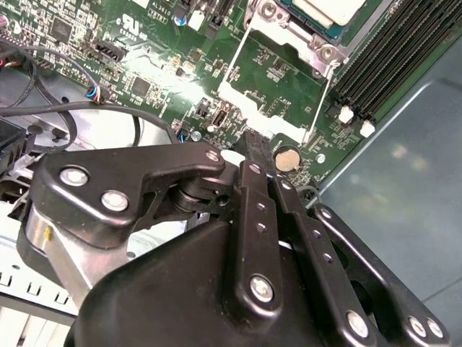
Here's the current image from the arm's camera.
Teleop here, how wide is the chip at x=61, y=30 so I can set the jaws?
[a] 2.5cm [b] 1.3cm
[b]
How far away from the viewer does the chip at x=61, y=30 sit?
[a] 37.4cm [b] 26.2cm [c] 18.3cm [d] 53.5cm
[c]
